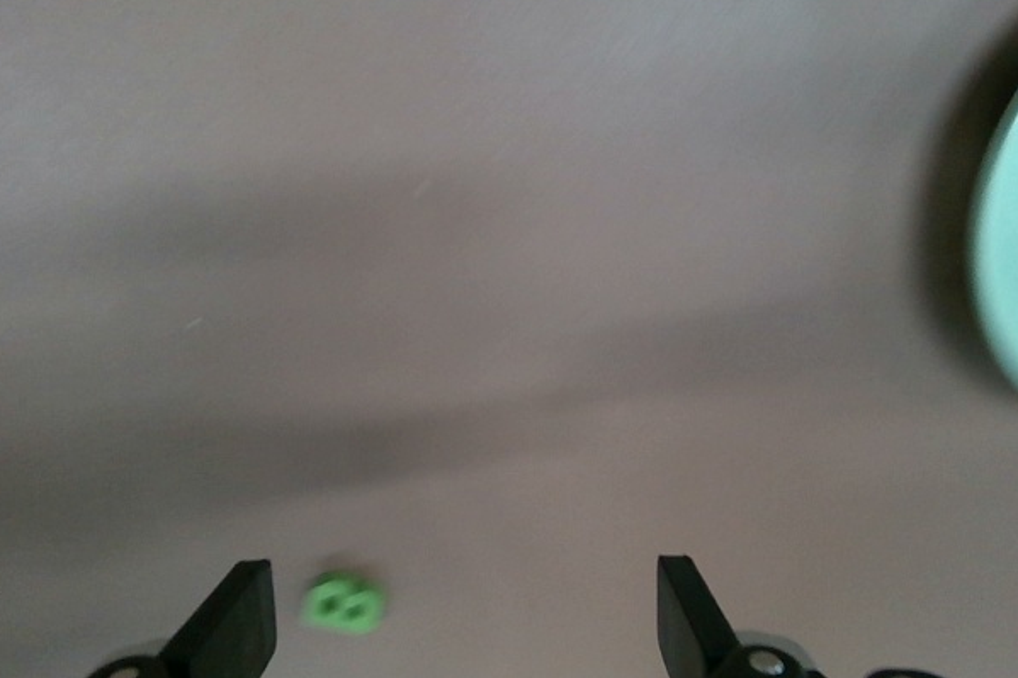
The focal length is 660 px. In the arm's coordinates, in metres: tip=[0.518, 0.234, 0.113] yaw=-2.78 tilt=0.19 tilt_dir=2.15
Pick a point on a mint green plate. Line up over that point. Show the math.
Mint green plate: pixel (1008, 243)
Spot straight below the gripper: (467, 390)
Error right in the image ≈ 0.223 m
Error up in the image ≈ 0.057 m
Image right, in the arm's axes = (cos(yaw), sin(yaw)) = (cos(-2.78), sin(-2.78)) = (-0.935, -0.354)
Image up, in the arm's axes = (-sin(yaw), cos(yaw)) = (0.354, -0.935)
Move = error right × image right + error up × image up = 0.223 × (-0.935, -0.354) + 0.057 × (0.354, -0.935) = (-0.188, -0.132) m
New position = tip + move = (0.518, 0.234) + (-0.188, -0.132) = (0.330, 0.102) m
Length of the move = √((-0.188)² + (-0.132)²) = 0.230 m
Lined up before moving (within 0.02 m)? 0.230 ≥ 0.02, so no
